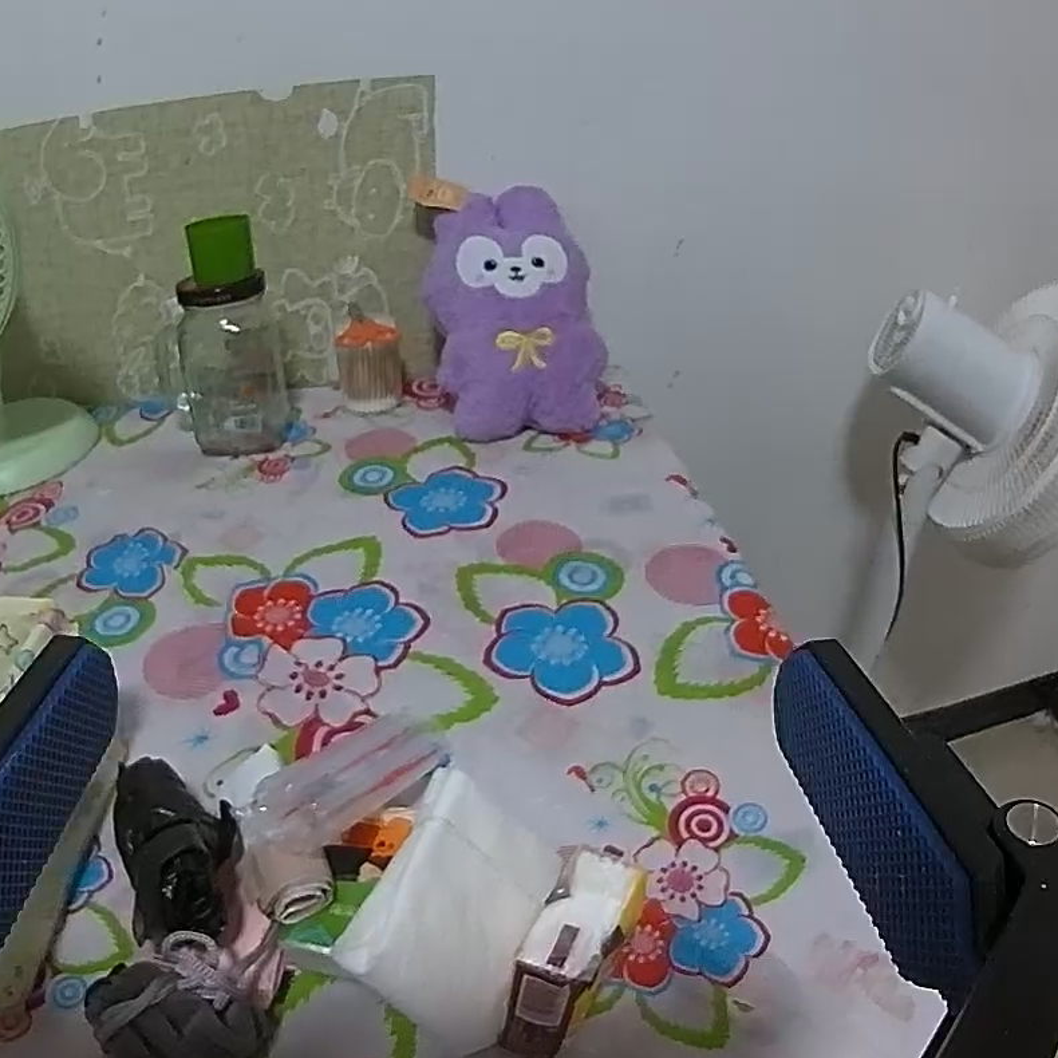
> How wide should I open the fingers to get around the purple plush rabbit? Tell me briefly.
The purple plush rabbit: about 4.8 inches.
